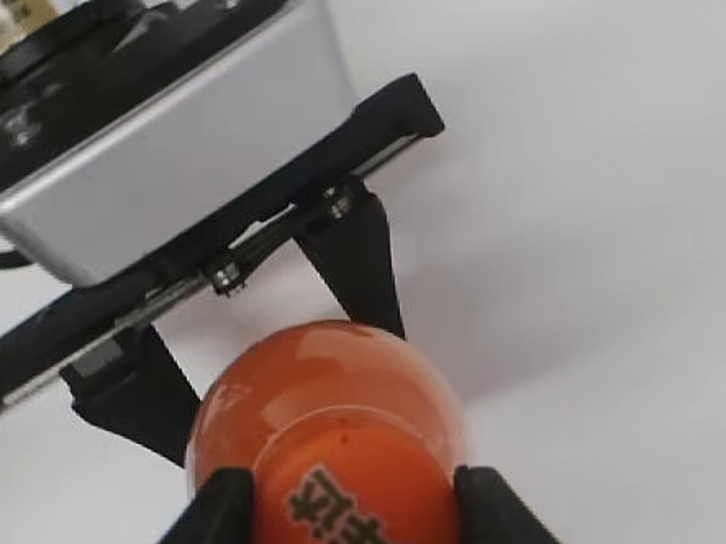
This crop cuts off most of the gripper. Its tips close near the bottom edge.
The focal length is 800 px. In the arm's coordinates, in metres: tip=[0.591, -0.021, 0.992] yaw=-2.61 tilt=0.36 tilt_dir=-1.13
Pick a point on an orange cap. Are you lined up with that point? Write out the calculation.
Orange cap: pixel (353, 539)
Going straight down, the gripper lands at: (356, 532)
Offset right in the picture ≈ -0.001 m
Offset up in the picture ≈ 0.004 m
Picture right, in the arm's axes = (cos(yaw), sin(yaw)) = (cos(-2.61), sin(-2.61)) = (-0.862, -0.507)
Picture up, in the arm's axes = (-sin(yaw), cos(yaw)) = (0.507, -0.862)
Move = offset right × picture right + offset up × picture up = -0.001 × (-0.862, -0.507) + 0.004 × (0.507, -0.862) = (0.003, -0.003) m
Target = tip + move = (0.591, -0.021) + (0.003, -0.003) = (0.594, -0.024) m
Distance to move = √(0.003² + (-0.003)²) = 0.004 m
Lined up (within 0.02 m)? 0.004 < 0.02, so yes
